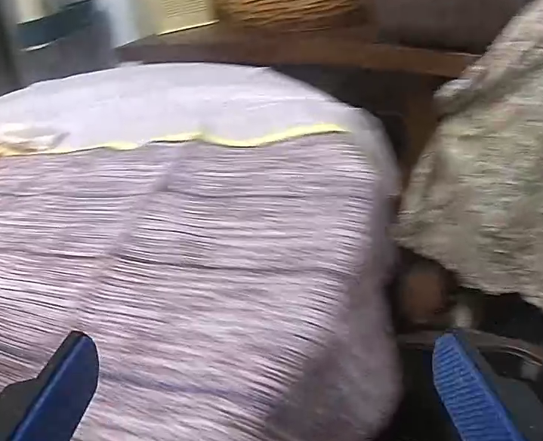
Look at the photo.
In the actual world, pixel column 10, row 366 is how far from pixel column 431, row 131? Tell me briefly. About 661 millimetres apart.
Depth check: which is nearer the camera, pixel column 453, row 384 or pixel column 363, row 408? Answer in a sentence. That would be pixel column 453, row 384.
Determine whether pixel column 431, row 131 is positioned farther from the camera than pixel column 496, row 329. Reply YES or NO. NO
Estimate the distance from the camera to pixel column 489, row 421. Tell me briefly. Depth: 79 millimetres.
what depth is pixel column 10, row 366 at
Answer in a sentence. It's 204 millimetres away.
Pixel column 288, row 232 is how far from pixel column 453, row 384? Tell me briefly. Close to 186 millimetres.
